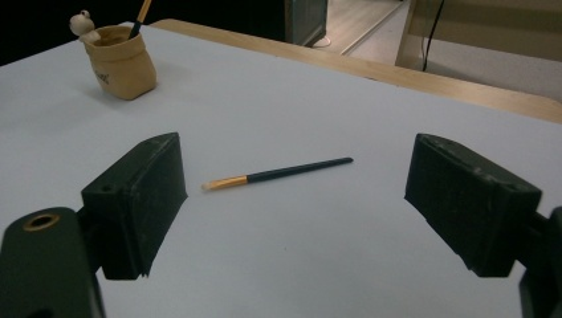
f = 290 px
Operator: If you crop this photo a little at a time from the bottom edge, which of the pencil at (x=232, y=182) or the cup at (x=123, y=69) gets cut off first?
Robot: The pencil.
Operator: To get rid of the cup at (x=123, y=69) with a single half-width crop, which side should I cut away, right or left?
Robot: Left.
